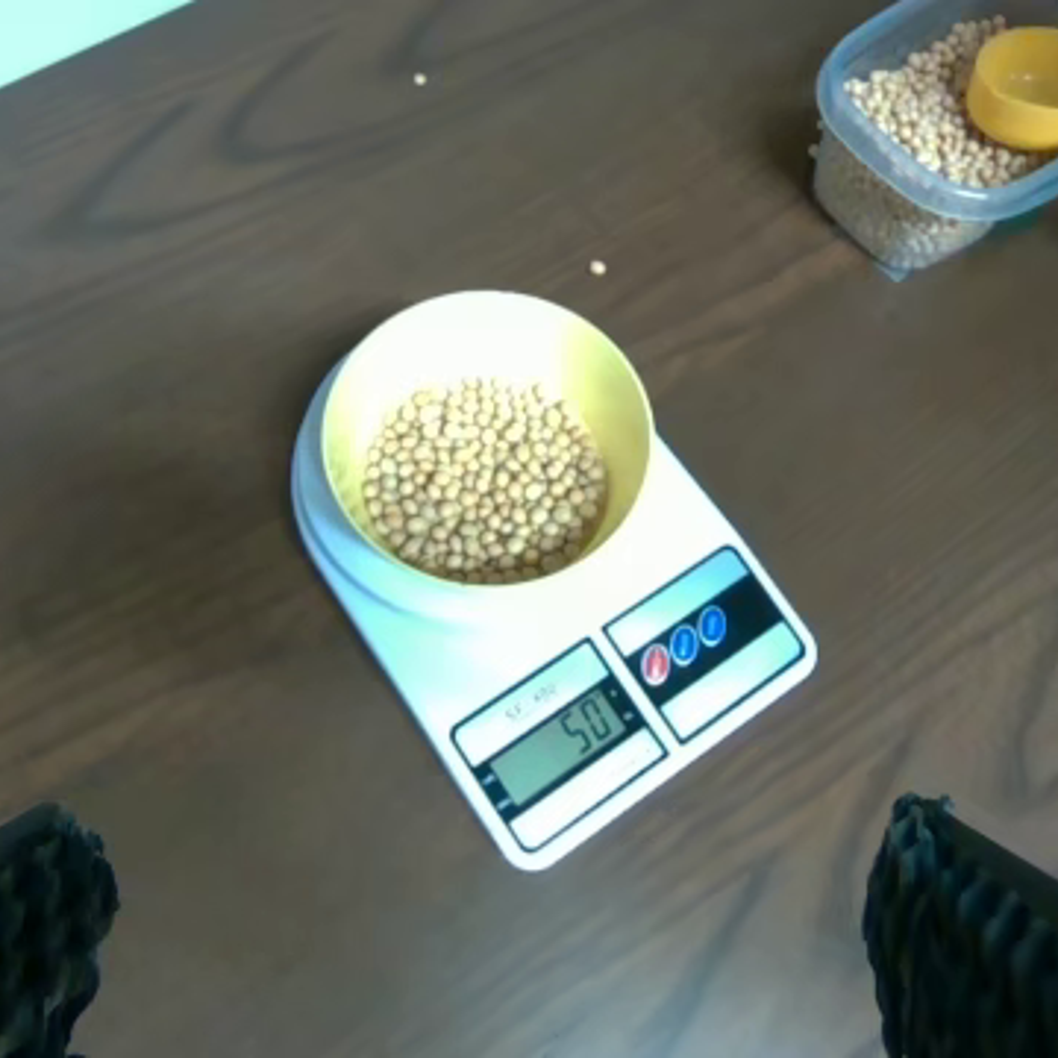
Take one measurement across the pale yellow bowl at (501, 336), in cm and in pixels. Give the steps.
Actual size ≈ 12.0 cm
Edges: (321, 439), (650, 439)
Size in the image = 650 − 321 = 329 px
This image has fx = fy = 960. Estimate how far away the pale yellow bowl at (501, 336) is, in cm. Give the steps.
Depth = focal length × actual size / size in the image = 960 × 12.0 / 329 = 35.0 cm
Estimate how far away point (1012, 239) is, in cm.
50.1
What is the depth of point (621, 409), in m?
0.363
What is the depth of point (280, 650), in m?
0.395
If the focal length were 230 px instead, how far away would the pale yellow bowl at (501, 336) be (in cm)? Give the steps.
Depth = focal length × actual size / size in the image = 230 × 12.0 / 329 = 8.4 cm
